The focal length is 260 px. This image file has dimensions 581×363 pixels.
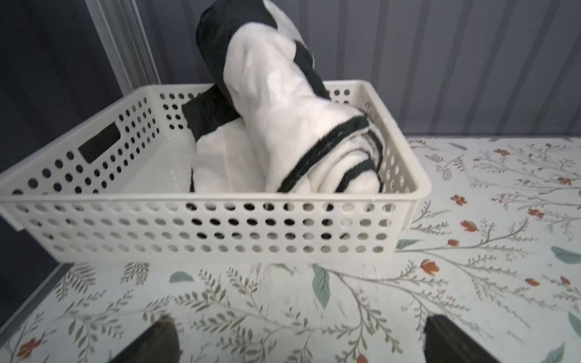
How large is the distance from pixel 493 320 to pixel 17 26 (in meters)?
0.483

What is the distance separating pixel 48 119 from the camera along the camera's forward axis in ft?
0.926

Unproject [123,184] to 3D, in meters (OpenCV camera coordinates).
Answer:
(-0.209, 0.003, 0.326)

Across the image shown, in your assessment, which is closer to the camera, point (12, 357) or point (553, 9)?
point (12, 357)

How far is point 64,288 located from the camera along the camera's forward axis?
0.226 meters

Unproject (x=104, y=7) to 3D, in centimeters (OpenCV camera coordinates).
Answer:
(-24.2, -21.3, 34.0)

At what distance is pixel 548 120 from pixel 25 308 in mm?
713

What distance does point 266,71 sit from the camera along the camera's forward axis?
0.198 m

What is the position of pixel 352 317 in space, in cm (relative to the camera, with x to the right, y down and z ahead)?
(4.7, 9.6, 19.0)

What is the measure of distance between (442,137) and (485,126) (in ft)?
0.301

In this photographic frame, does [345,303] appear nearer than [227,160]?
Yes

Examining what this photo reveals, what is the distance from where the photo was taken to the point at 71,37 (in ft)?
1.017

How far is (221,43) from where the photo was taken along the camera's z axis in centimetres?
24.8

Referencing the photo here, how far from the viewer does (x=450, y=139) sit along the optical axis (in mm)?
376

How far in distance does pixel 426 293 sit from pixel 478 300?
0.123 ft

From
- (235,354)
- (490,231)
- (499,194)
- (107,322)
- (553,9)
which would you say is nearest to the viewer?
(235,354)

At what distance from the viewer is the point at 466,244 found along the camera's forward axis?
0.232 m

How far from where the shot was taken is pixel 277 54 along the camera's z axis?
0.210 meters

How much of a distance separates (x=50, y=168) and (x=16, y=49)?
0.115m

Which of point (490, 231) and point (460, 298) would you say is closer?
point (460, 298)

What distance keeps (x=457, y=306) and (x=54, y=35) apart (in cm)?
47.0

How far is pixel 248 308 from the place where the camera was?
201 mm

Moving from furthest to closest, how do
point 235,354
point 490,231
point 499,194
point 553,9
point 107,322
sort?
point 553,9 > point 499,194 > point 490,231 > point 107,322 > point 235,354
